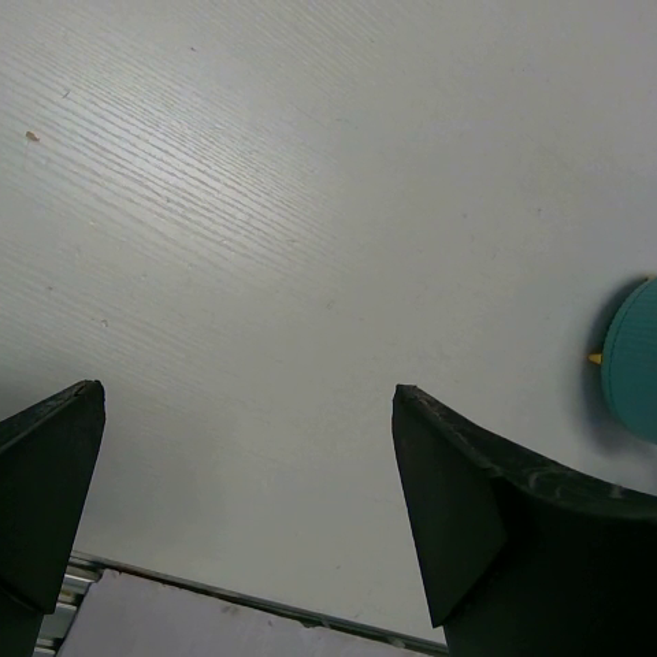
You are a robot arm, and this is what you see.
The distance from the gripper fingertips to the teal container at [656, 362] is what, in centimetres?

37.4 cm

